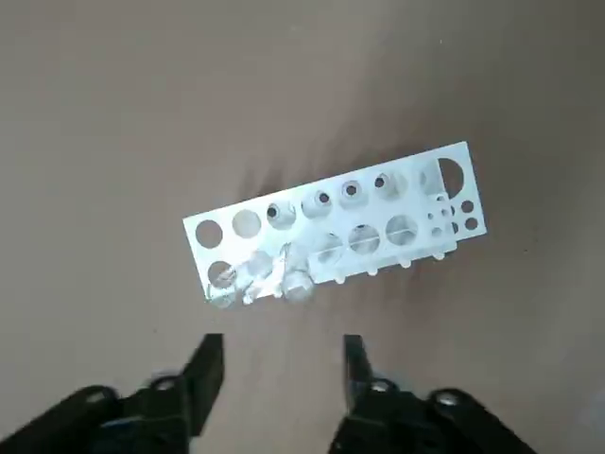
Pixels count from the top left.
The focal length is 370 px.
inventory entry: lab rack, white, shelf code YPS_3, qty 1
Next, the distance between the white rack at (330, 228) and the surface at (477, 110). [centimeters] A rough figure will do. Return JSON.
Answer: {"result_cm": 19}
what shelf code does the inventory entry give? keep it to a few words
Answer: shelf code YPS_3
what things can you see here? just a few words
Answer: white rack with holes, clear plastic-looking pieces, black gripper jaws, brown surface
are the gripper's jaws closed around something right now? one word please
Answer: no
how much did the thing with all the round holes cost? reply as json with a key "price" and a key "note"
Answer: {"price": null, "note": "can't tell the price from a photo"}
